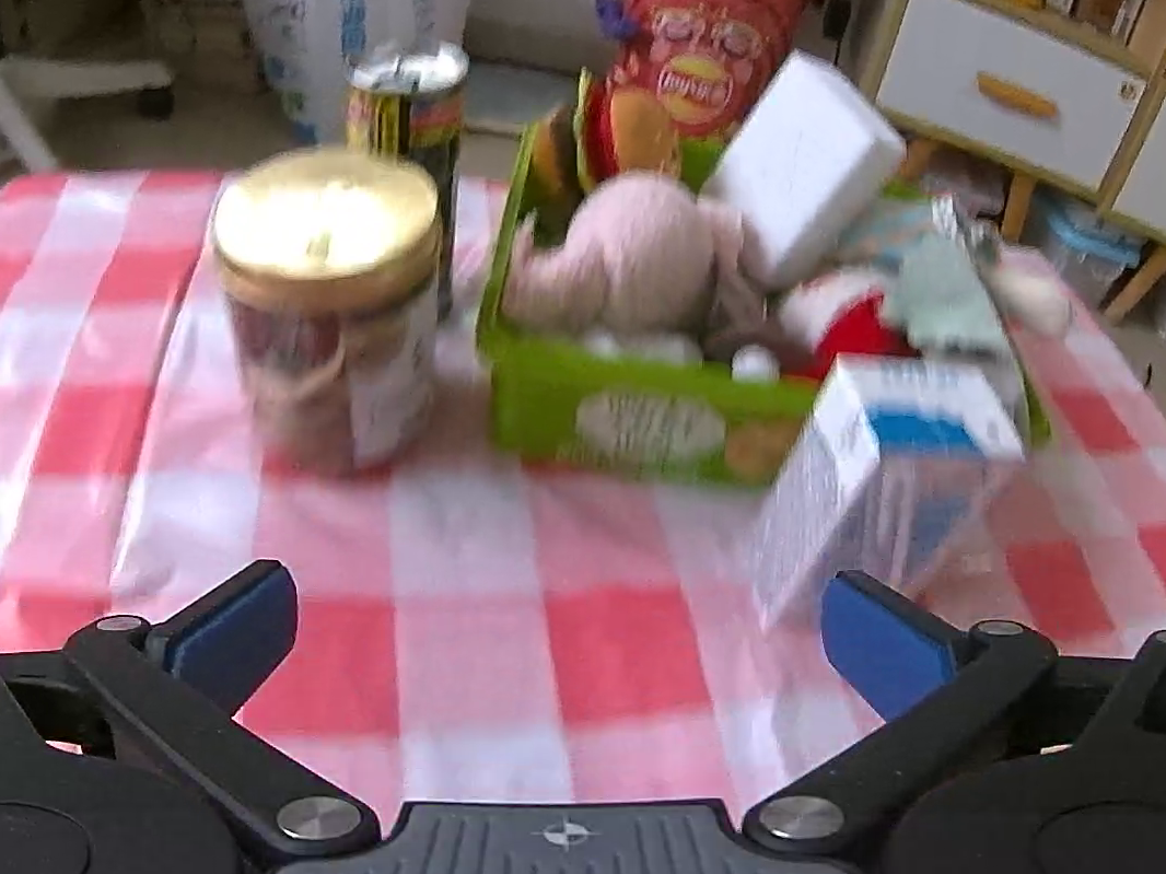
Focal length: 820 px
- Estimate the pink plush bunny at <649, 259>'s real width, not how big it looks in the image.
[A] 0.04 metres
[B] 0.07 metres
- [B] 0.07 metres
- depth of the pink plush bunny at <649, 259>
[A] 1.33 metres
[B] 0.65 metres
[C] 2.71 metres
[D] 0.32 metres
- [D] 0.32 metres
